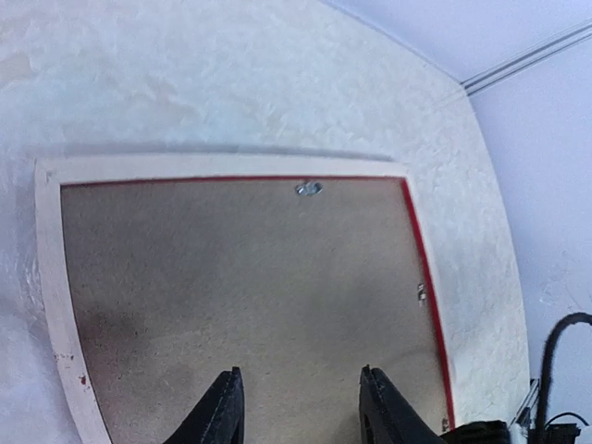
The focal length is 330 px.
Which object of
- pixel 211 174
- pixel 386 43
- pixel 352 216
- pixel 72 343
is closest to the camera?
pixel 72 343

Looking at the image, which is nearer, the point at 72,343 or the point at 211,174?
the point at 72,343

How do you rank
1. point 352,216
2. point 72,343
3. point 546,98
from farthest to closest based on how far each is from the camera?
point 546,98, point 352,216, point 72,343

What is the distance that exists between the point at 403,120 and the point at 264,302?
31.4 centimetres

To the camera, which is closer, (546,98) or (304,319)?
(304,319)

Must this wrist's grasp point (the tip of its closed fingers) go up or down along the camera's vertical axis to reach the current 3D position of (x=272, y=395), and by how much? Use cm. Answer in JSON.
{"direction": "down", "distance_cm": 5.9}

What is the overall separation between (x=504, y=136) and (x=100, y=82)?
0.793m

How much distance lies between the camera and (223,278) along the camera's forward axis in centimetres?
19.1

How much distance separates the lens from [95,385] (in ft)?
0.433

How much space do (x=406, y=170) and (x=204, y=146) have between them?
0.699 ft

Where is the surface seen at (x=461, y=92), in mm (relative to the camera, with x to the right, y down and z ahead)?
(358, -283, 614)

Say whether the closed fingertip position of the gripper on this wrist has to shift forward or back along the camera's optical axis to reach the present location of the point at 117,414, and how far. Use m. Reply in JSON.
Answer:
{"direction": "forward", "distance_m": 0.039}

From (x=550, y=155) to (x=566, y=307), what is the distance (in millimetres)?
340

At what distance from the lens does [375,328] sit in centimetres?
25.6

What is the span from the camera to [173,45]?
8.66 inches

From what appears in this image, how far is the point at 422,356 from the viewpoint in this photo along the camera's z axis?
28.6 centimetres

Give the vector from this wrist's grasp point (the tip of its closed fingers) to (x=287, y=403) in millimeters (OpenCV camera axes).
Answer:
(-8, 68, 98)

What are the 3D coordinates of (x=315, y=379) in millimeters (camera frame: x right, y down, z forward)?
(13, 109, 209)

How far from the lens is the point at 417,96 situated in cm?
45.1

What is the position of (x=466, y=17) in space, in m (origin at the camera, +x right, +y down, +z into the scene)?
(0.302, -0.366, 0.447)

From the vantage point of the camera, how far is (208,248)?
0.624 feet

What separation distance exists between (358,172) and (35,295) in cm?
25.7

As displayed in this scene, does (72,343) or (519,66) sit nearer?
(72,343)

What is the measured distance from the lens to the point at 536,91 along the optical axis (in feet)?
1.879

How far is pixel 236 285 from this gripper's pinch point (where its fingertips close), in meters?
0.108

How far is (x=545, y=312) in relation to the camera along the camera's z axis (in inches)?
22.64

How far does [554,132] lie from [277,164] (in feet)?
2.263
